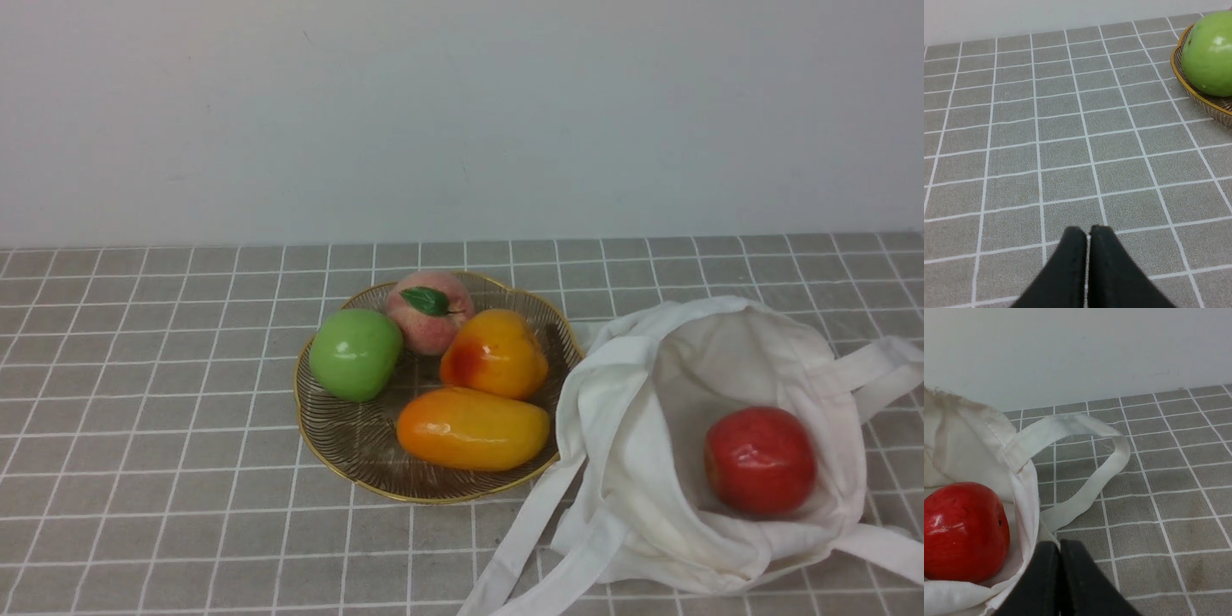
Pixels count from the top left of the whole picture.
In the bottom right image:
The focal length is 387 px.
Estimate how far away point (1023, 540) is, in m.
0.319
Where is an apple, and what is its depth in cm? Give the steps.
Location: (957, 532)
Edge pixels: (958, 483), (958, 580)
Size in the image = 580 - 483 = 97 px
True size ≈ 7.4 cm
Depth = focal length * true size / size in the image = 387 * 7.4 / 97 = 29.5 cm
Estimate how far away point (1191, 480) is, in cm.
41.4
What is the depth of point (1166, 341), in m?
0.563
